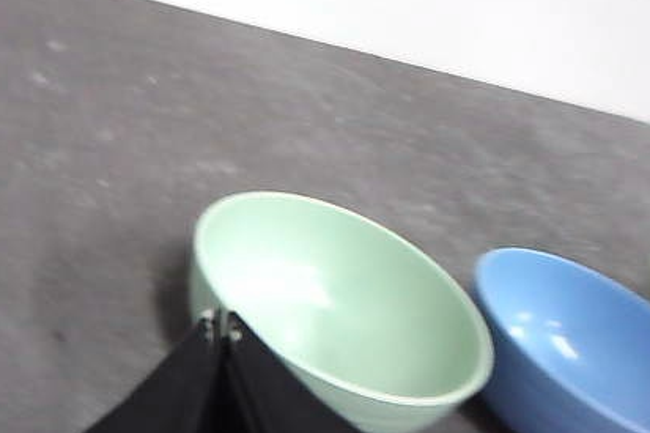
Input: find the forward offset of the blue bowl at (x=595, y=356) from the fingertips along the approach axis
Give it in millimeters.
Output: 237 millimeters
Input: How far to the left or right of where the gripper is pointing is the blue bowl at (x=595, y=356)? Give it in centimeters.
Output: right 21.4 centimeters
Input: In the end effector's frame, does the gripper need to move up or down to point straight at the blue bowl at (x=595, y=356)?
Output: down
